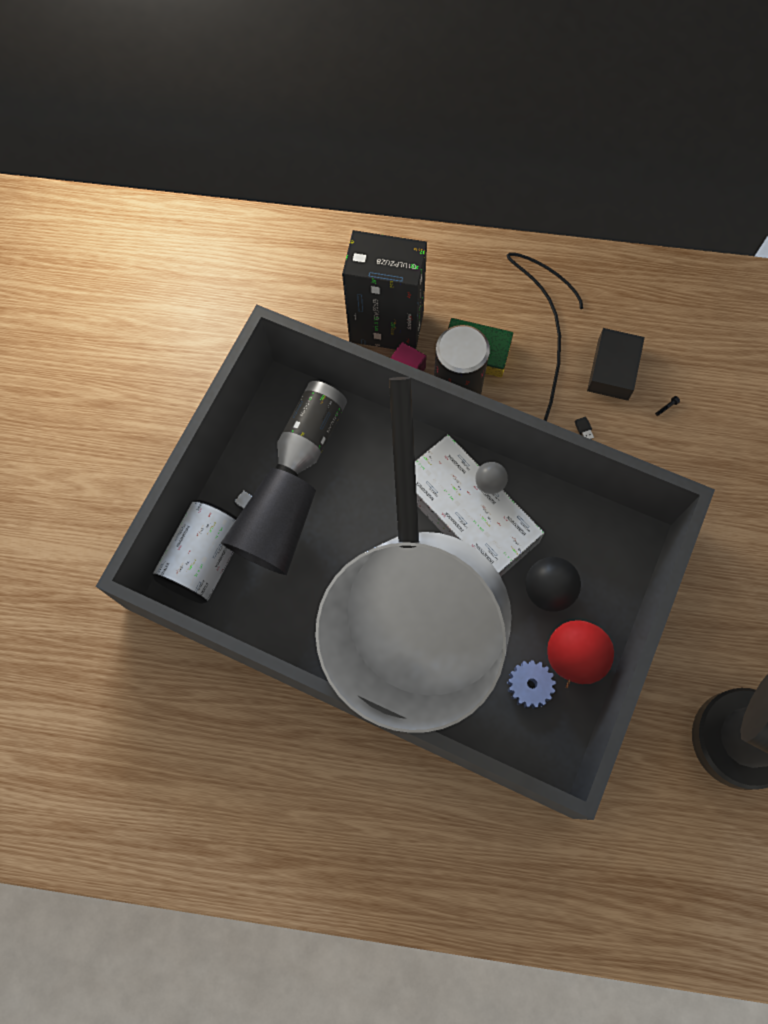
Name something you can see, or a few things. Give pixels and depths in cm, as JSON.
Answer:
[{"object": "USB stick", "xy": [584, 427], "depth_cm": 119.1}, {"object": "box", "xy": [384, 289], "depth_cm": 110.0}]

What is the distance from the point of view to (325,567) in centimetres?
114.2

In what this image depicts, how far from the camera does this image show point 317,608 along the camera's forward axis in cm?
112.6

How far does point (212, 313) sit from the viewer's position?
4.144 ft

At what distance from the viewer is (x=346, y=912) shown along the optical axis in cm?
101.9

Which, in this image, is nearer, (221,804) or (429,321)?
(221,804)

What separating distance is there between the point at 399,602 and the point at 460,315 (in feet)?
1.46

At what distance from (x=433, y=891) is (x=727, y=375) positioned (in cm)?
76.8

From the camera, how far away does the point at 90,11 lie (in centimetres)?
120.6

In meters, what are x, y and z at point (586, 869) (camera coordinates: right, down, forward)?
(0.232, 0.410, 1.029)

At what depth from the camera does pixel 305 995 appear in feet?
6.00

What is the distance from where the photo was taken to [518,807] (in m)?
1.05

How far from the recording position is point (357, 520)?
116.1cm

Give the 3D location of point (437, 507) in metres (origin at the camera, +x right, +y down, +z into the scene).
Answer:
(0.067, -0.006, 1.117)

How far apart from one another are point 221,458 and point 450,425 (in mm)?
306

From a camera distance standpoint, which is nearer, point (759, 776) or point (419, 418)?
point (759, 776)

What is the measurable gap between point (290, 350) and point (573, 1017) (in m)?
1.47

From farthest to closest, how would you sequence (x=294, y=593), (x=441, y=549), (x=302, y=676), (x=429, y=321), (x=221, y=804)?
(x=429, y=321) > (x=294, y=593) > (x=221, y=804) > (x=302, y=676) > (x=441, y=549)
